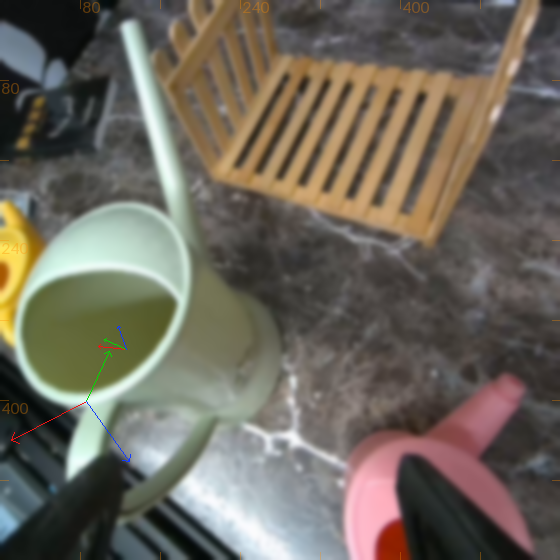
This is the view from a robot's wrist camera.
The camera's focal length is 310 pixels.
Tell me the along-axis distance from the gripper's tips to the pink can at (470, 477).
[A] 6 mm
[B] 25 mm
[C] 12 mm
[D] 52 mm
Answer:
D
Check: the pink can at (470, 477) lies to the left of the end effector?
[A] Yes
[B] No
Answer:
B
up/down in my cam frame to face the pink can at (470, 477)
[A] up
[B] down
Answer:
B
